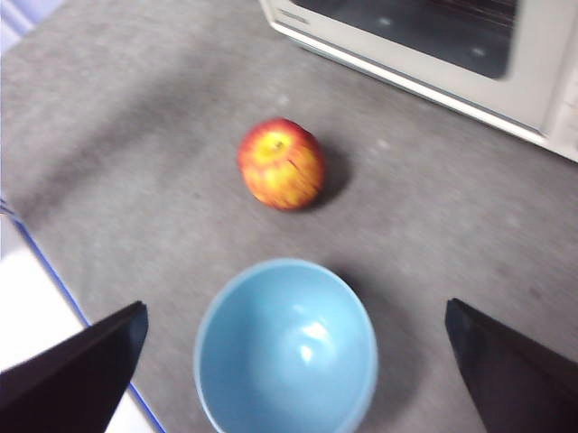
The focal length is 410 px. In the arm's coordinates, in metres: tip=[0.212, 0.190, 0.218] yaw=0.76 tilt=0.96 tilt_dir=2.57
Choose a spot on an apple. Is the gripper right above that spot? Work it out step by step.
Apple: at (280, 158)
Going straight down, the gripper lands at: (373, 388)
Gap right in the image ≈ -0.054 m
Gap up in the image ≈ 0.168 m
Image right, in the arm's axes = (cos(yaw), sin(yaw)) = (cos(0.76), sin(0.76)) = (0.725, 0.689)
Image up, in the arm's axes = (-sin(yaw), cos(yaw)) = (-0.689, 0.725)
Move = gap right × image right + gap up × image up = -0.054 × (0.725, 0.689) + 0.168 × (-0.689, 0.725) = (-0.155, 0.085) m
Target = tip + move = (0.212, 0.190) + (-0.155, 0.085) = (0.057, 0.275) m
Length of the move = √((-0.155)² + 0.085²) = 0.177 m
Lined up (within 0.02 m)? 0.177 ≥ 0.02, so no
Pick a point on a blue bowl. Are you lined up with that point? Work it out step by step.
Blue bowl: at (285, 347)
Going straight down, the gripper lands at: (373, 388)
Gap right in the image ≈ -0.071 m
Gap up in the image ≈ 0.039 m
Image right, in the arm's axes = (cos(yaw), sin(yaw)) = (cos(0.76), sin(0.76)) = (0.725, 0.689)
Image up, in the arm's axes = (-sin(yaw), cos(yaw)) = (-0.689, 0.725)
Move = gap right × image right + gap up × image up = -0.071 × (0.725, 0.689) + 0.039 × (-0.689, 0.725) = (-0.078, -0.021) m
Target = tip + move = (0.212, 0.190) + (-0.078, -0.021) = (0.134, 0.169) m
Length of the move = √((-0.078)² + (-0.021)²) = 0.081 m
Lined up (within 0.02 m)? 0.081 ≥ 0.02, so no
